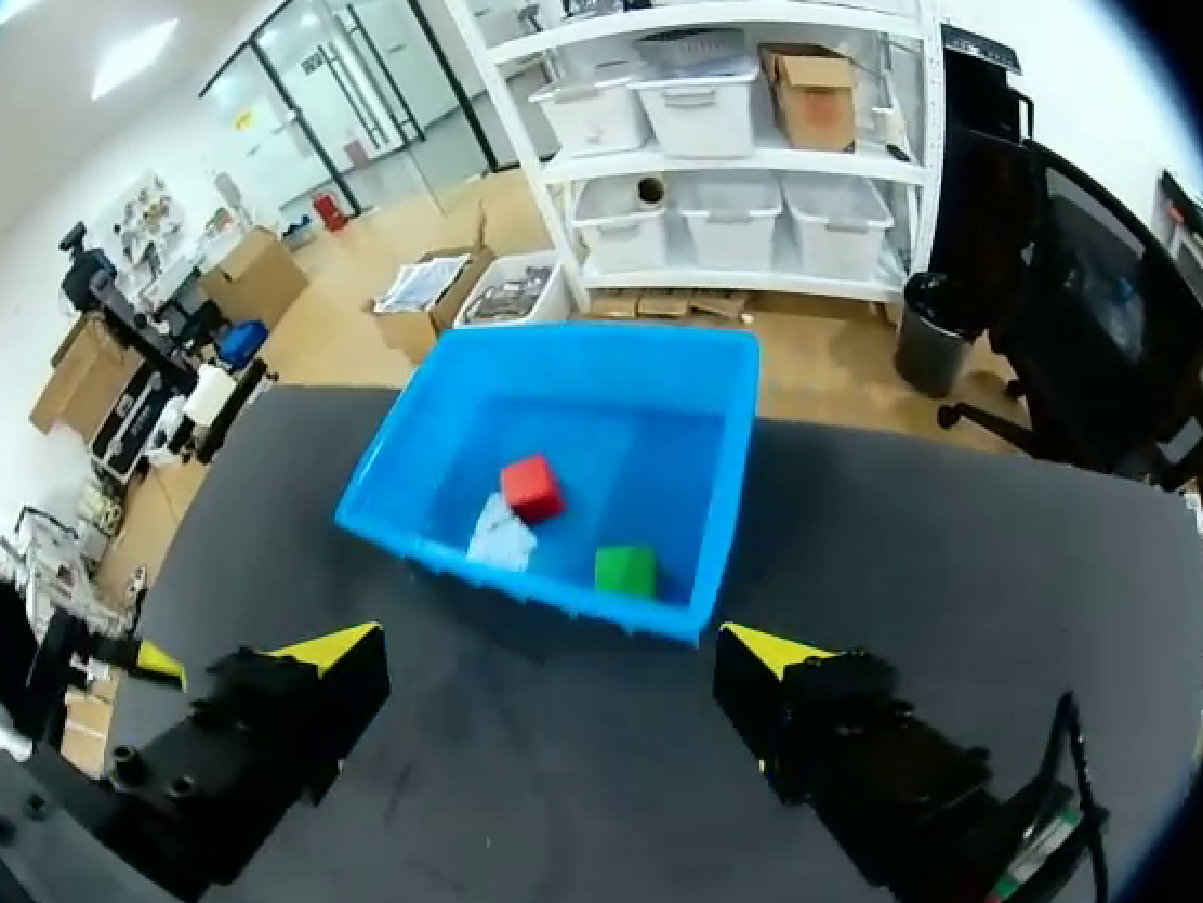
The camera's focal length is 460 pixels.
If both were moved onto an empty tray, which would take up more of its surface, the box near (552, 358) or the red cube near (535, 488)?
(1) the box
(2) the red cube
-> (1) the box
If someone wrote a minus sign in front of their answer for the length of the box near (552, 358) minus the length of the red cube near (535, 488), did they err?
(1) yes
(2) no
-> (1) yes
